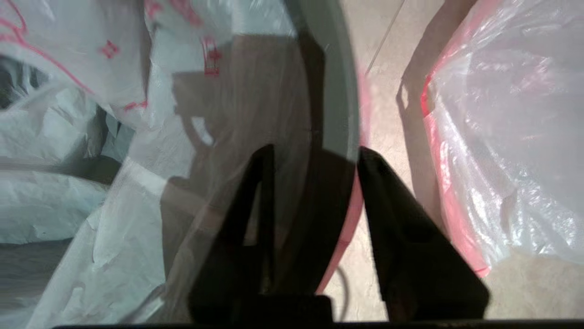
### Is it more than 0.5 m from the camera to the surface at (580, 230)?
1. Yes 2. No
2.

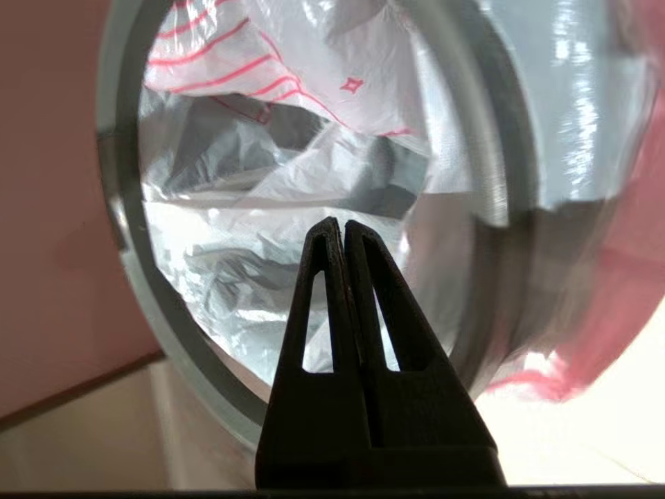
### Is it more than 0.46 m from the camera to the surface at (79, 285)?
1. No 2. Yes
2.

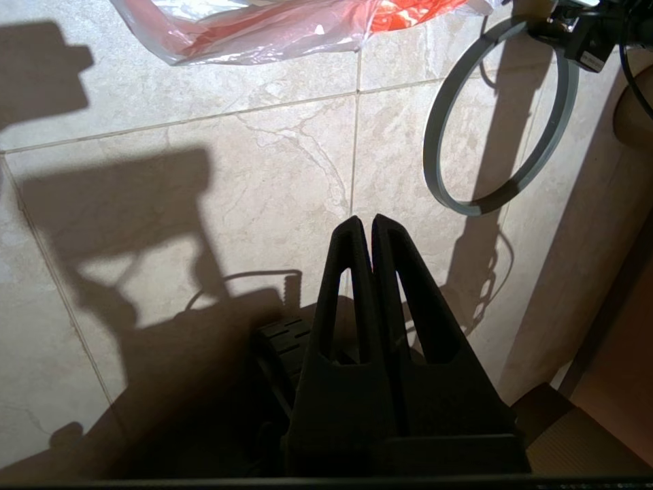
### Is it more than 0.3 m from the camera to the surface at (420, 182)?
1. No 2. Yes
2.

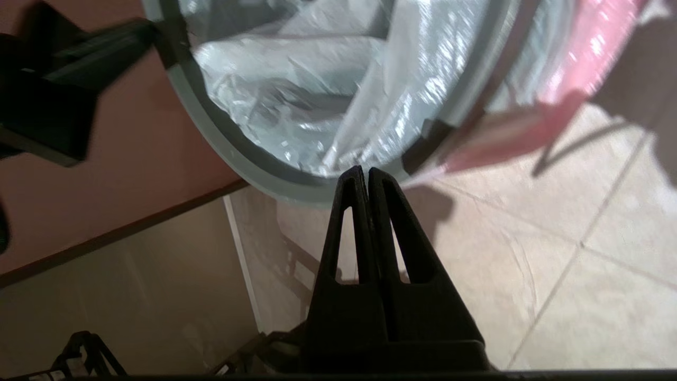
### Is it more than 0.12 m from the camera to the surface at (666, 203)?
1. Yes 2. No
1.

